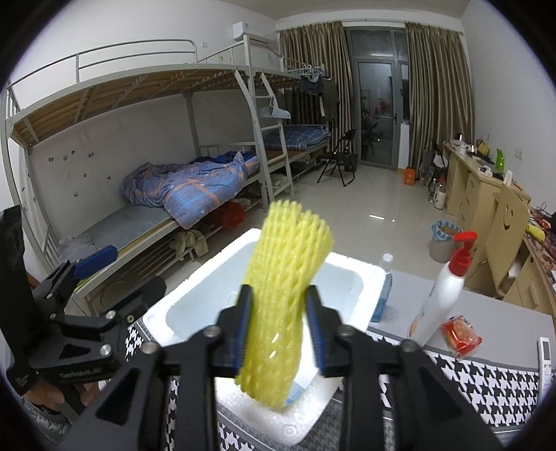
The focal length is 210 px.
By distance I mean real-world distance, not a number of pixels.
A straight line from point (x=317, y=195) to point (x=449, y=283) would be 2439 mm long.
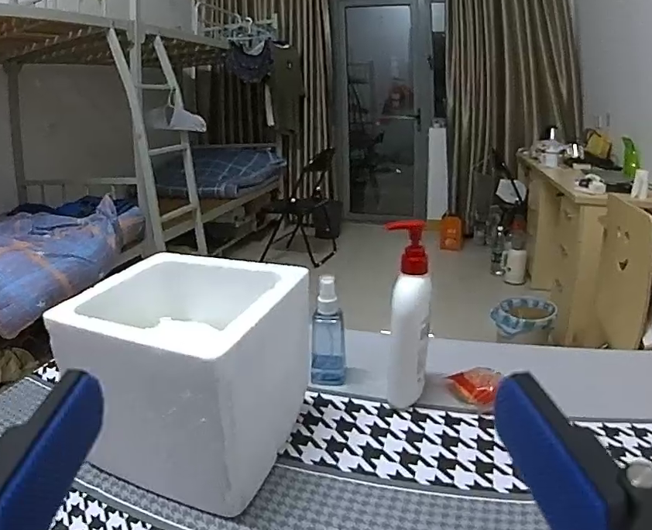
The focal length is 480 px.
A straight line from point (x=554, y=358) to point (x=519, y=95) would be 3490 mm long.
